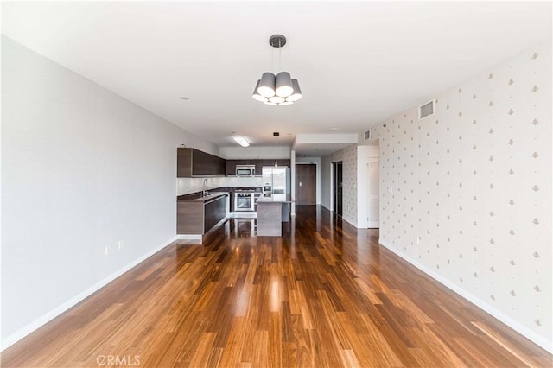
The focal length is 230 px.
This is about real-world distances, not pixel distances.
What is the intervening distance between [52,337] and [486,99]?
4.74 metres

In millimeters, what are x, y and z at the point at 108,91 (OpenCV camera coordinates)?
(-2203, -1218, 3076)

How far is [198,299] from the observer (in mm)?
2648

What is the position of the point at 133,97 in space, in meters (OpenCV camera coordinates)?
(-2.04, -1.24, 3.36)

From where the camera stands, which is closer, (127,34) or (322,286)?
(127,34)

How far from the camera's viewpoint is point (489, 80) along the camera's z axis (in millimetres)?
2453

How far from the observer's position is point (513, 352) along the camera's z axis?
1869mm

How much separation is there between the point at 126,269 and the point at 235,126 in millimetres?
3354

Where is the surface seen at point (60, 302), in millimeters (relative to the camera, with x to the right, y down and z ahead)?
(-2198, 1206, 2383)

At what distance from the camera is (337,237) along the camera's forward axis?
541 centimetres

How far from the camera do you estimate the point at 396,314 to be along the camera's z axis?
2.38 metres

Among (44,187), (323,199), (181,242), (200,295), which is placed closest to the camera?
(44,187)

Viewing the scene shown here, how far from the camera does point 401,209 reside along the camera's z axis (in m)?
4.20

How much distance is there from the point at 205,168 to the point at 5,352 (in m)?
4.55

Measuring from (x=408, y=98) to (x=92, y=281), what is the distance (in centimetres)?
481

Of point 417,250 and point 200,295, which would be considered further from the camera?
point 417,250

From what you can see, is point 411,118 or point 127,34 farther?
point 411,118

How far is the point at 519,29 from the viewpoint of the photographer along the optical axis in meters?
1.84

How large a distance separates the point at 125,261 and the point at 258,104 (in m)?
3.06

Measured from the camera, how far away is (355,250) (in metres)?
4.45

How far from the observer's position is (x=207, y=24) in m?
1.77

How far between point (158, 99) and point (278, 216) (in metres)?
3.43

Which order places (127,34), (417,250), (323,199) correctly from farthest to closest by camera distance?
1. (323,199)
2. (417,250)
3. (127,34)
